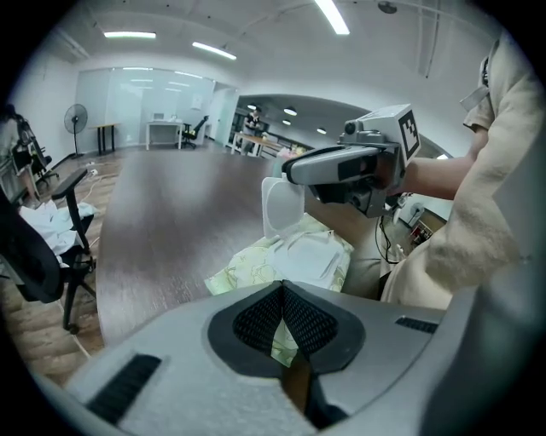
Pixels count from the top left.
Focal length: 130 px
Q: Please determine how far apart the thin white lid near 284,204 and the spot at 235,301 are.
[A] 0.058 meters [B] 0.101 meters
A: [B]
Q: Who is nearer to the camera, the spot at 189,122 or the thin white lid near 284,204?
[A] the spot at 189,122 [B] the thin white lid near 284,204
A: [B]
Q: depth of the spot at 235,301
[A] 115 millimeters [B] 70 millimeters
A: [B]
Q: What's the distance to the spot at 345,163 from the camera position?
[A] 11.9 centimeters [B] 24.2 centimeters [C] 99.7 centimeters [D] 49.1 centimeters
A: [A]
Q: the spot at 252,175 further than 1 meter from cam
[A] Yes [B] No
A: [B]
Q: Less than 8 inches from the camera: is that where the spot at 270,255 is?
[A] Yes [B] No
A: [A]
